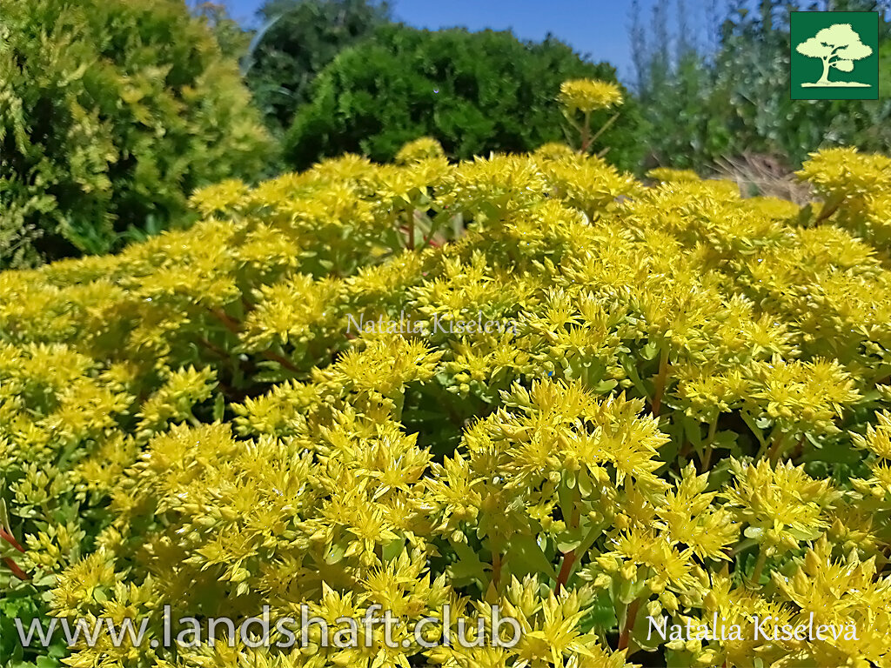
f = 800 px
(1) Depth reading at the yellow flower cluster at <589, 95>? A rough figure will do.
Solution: 65cm
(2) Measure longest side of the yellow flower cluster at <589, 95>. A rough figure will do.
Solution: 5cm
